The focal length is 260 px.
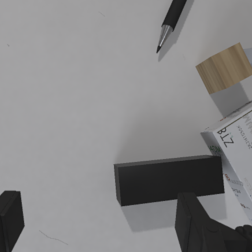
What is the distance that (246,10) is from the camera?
25.8 centimetres

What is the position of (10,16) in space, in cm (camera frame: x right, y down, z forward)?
(-9.8, -9.3, 21.9)

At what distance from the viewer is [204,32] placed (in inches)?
9.79

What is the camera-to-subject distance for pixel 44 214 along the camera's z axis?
0.215 metres

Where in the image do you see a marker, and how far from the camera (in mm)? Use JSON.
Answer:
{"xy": [172, 15], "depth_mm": 231}

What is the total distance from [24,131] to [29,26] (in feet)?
0.293

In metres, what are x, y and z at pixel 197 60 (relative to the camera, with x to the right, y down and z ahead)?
(0.067, -0.062, 0.246)

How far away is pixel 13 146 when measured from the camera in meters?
0.214

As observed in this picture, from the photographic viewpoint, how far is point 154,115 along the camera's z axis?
0.236 metres

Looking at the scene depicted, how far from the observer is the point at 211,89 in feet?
0.784

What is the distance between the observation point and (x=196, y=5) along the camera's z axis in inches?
9.80

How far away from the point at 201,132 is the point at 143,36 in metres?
0.103

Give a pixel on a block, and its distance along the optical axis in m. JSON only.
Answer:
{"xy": [167, 179], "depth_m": 0.208}

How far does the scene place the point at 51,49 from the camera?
22.3 centimetres

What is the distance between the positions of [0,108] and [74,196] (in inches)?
3.76

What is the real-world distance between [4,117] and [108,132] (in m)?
0.088
